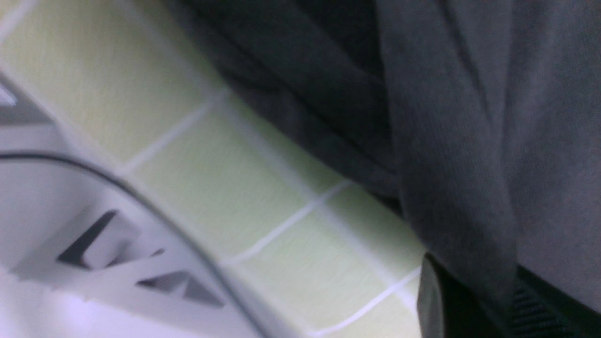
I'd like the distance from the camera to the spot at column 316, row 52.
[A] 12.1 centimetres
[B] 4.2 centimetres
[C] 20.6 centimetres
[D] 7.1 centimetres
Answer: [A]
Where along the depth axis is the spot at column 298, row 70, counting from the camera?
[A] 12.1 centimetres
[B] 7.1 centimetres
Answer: [A]
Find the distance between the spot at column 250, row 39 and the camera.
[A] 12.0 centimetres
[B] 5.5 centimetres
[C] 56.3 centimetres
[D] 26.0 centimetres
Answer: [A]
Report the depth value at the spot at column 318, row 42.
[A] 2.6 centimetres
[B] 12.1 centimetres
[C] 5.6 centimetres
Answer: [B]
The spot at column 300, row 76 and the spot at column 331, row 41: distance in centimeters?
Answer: 1.3 centimetres
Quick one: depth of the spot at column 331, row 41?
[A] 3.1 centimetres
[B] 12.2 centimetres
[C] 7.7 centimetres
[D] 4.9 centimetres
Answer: [B]
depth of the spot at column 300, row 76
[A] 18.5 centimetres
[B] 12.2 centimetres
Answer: [B]
